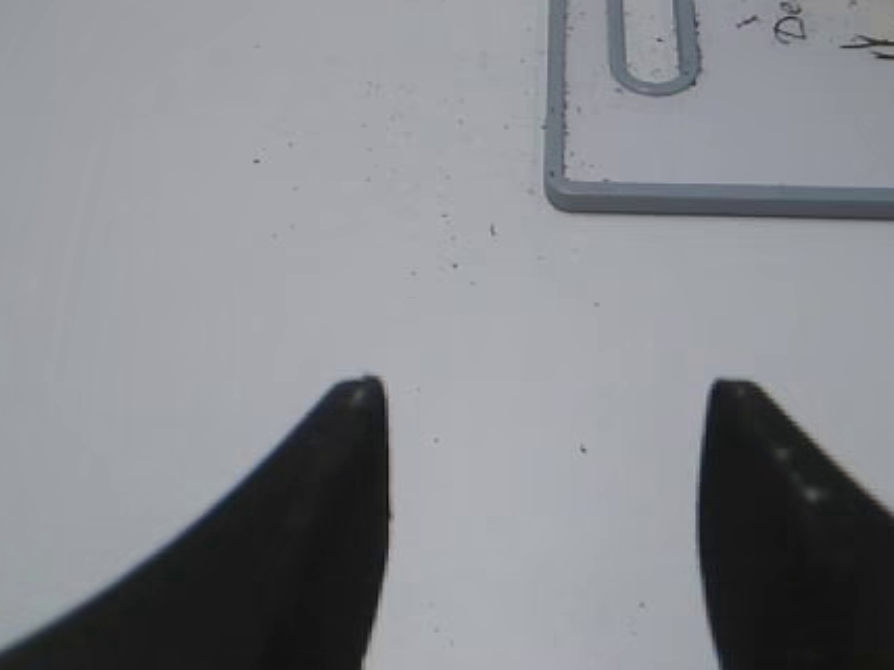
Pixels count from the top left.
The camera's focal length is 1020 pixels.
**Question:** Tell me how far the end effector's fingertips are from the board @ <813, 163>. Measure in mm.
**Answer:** approx 314 millimeters

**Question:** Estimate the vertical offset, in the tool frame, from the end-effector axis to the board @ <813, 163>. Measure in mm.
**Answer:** down 63 millimeters

